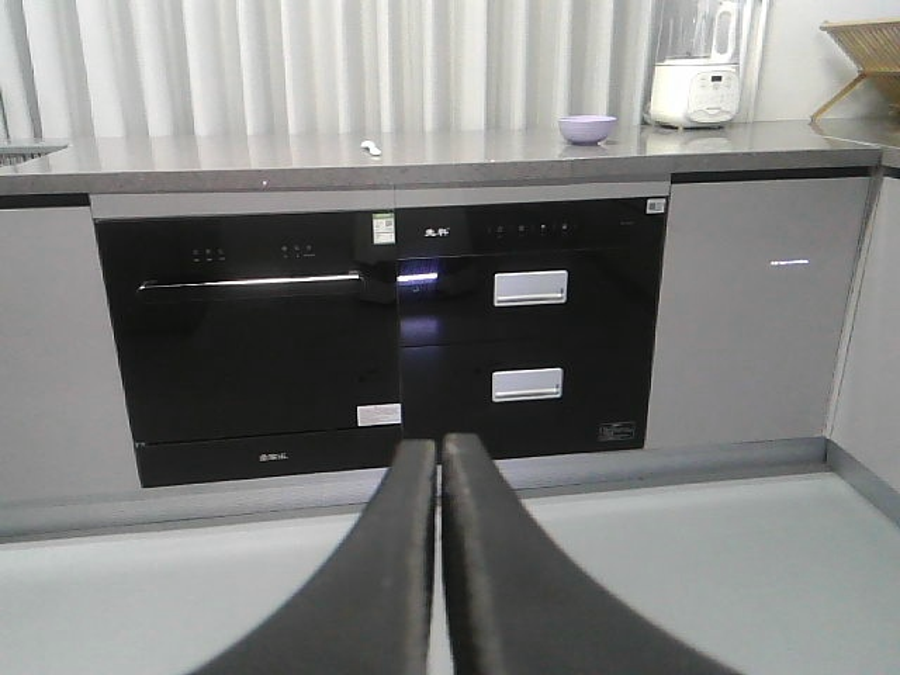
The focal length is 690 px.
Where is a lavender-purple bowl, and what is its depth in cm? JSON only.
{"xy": [588, 130], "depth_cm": 156.8}
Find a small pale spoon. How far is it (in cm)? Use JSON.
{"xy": [371, 146], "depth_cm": 155.9}
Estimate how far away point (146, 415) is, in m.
1.490
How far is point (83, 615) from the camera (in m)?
1.354
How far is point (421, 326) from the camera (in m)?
1.511
